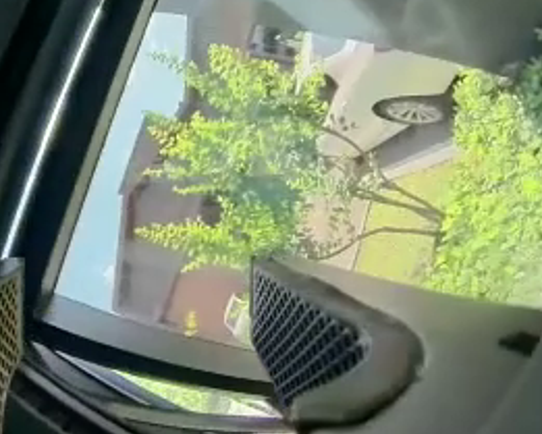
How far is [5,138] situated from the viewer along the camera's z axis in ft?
0.396

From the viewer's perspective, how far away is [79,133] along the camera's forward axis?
17.2 centimetres

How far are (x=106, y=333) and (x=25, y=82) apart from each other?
0.182 meters

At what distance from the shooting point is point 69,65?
0.446ft

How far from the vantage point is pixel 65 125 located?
167mm

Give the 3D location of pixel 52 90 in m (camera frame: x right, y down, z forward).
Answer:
(-0.116, -0.065, 0.133)

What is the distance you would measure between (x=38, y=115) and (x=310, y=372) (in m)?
0.166

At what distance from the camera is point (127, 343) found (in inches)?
8.45

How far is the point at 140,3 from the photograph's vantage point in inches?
6.74

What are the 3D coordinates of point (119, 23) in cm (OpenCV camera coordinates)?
(-9.7, -12.9, 16.8)

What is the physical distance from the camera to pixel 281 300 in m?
0.091

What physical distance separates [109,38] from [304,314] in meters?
0.199

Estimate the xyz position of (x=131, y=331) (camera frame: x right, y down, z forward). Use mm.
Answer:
(-98, 92, 232)

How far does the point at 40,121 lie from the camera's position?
0.437 feet

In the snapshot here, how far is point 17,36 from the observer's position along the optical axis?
11.2 centimetres
